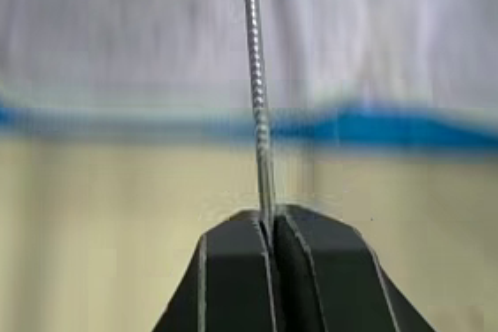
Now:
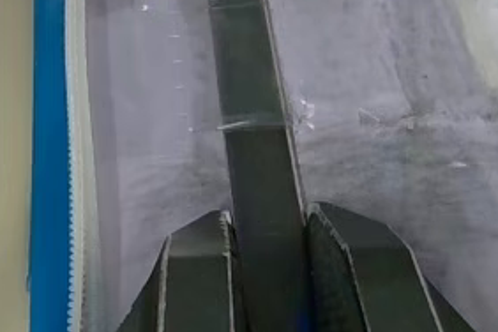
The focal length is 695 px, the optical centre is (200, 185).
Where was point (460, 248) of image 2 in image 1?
out of view
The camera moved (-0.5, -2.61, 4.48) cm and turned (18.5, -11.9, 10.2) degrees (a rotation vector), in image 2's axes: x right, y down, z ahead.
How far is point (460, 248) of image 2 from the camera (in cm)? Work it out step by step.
Same point in image 1: out of view, so can't triangulate
Depth by eye: about 10.1 cm
